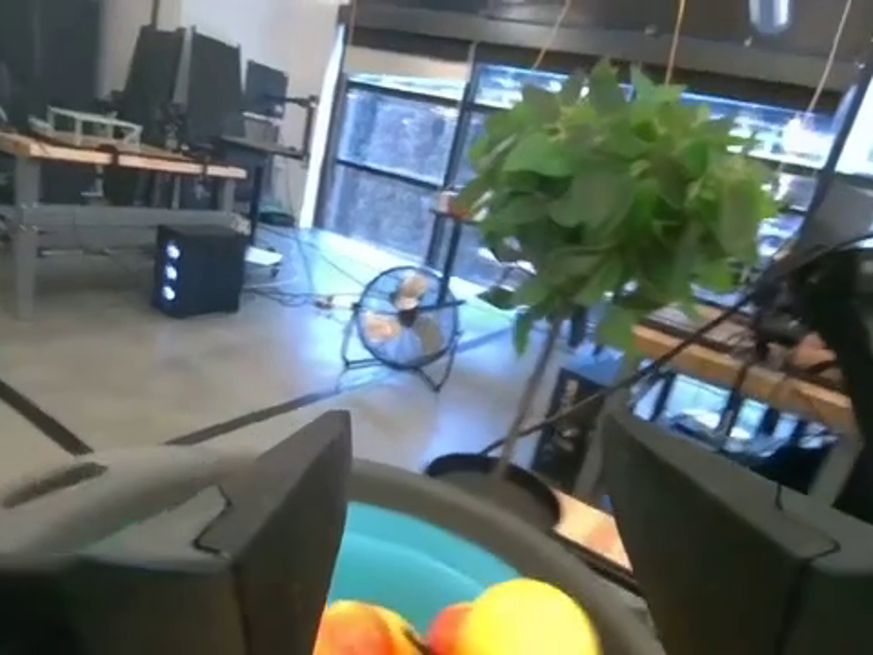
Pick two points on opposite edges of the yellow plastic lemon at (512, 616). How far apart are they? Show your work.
Actual span ≈ 3.6 cm
Edge pixels: (468, 616), (586, 616)
Apparent span = 586 - 468 = 118 px
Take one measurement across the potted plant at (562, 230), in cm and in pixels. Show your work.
Actual span ≈ 17.1 cm
Edge pixels: (484, 133), (636, 321)
Apparent span = sqrt((636 - 484)^2 + (321 - 133)^2) = 242 px
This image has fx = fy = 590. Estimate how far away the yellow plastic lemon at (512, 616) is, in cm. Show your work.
Distance = focal length * actual span / apparent span = 590 * 3.6 / 118 = 18.0 cm
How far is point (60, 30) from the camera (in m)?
3.615
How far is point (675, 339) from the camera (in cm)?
168.9
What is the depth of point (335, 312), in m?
4.032
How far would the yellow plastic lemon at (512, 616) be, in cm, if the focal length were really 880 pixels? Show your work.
Distance = focal length * actual span / apparent span = 880 * 3.6 / 118 = 26.8 cm
